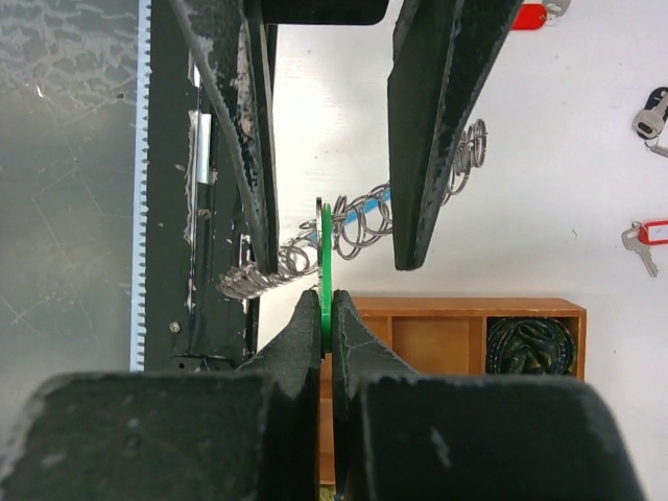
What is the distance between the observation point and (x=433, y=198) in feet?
0.325

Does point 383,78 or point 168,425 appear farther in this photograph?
point 383,78

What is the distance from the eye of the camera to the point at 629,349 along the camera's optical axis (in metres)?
0.399

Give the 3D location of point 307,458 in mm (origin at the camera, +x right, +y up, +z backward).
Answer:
(-4, -31, -61)

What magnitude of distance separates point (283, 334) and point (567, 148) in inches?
15.27

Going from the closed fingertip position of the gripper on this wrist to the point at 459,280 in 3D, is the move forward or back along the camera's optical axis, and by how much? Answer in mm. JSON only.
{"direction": "forward", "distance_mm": 256}

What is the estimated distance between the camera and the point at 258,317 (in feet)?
1.407

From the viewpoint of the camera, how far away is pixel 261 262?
0.106 metres

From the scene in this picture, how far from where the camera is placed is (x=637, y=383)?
1.316 feet

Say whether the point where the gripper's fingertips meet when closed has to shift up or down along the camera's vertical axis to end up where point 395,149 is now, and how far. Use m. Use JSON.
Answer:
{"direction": "up", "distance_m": 0.046}

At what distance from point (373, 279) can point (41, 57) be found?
1.347ft

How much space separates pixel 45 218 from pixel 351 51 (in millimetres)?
365

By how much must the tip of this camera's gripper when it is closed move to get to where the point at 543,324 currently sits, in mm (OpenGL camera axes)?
(181, -45, -197)

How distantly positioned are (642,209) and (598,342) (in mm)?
136

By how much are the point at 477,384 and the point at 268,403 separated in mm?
18

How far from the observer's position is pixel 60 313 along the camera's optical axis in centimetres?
44.3

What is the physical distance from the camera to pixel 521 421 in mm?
33

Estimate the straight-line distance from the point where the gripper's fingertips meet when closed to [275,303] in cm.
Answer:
28.5

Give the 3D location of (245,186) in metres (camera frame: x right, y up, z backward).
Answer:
(-0.020, 0.015, -0.093)

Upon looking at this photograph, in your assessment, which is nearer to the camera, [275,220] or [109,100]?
[275,220]

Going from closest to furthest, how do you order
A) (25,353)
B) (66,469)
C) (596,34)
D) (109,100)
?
(66,469)
(596,34)
(109,100)
(25,353)

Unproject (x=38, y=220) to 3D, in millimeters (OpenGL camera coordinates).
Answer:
(-318, 33, -434)

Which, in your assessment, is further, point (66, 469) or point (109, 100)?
point (109, 100)

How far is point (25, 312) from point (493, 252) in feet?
1.656

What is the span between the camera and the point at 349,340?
0.096 meters

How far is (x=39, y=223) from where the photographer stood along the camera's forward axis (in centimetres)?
43.4

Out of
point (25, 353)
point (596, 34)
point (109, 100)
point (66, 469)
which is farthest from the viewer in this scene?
point (25, 353)
